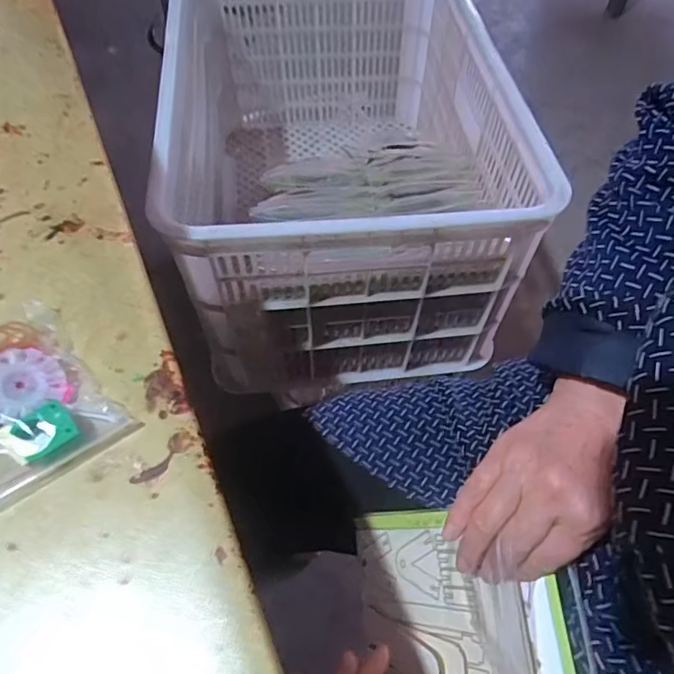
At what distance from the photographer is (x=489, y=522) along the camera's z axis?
31.6 cm

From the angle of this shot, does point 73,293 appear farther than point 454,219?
No

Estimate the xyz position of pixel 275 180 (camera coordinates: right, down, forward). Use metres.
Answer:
(-0.087, -0.226, 0.769)

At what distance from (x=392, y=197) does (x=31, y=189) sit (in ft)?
1.436

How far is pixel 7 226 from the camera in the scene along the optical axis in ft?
1.211

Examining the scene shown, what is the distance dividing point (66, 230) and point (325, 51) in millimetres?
747

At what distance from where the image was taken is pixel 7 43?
48.3 centimetres

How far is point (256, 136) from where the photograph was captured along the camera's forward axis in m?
1.044

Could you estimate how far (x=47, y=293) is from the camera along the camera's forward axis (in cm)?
33.6

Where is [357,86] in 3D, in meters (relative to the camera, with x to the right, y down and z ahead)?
(0.041, -0.481, 1.013)

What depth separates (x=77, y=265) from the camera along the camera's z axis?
34.8 centimetres

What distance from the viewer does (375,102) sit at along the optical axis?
104.4 cm

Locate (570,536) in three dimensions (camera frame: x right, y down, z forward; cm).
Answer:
(13.1, 11.1, 29.3)

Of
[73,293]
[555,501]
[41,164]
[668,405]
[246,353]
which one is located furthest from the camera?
[246,353]

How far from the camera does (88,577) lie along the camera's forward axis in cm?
25.4

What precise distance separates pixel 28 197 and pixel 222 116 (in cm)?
69.1

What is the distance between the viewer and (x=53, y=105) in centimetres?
43.4

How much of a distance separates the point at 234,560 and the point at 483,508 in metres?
0.151

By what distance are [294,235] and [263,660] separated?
0.359 m

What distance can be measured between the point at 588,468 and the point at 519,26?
2.132 meters

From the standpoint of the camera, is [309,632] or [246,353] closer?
[246,353]

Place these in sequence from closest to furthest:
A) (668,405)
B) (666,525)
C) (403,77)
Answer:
(666,525) → (668,405) → (403,77)

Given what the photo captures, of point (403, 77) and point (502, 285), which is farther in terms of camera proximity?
point (403, 77)
